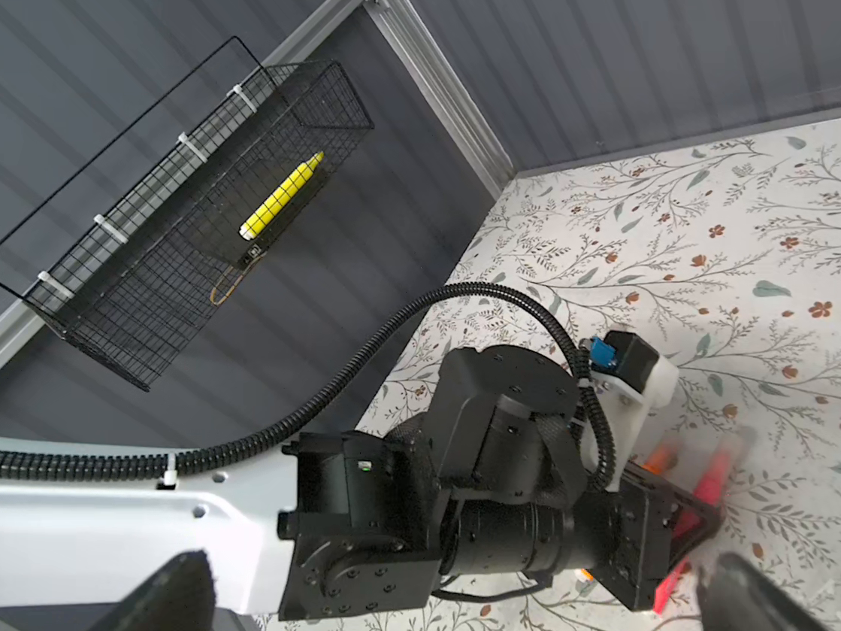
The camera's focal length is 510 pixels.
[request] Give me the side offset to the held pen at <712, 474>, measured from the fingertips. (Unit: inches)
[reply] 7.4 in to the right
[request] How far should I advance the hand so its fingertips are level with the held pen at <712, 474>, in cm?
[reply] 22.7 cm
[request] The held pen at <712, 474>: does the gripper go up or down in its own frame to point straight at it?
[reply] down
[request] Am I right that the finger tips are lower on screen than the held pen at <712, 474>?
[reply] yes
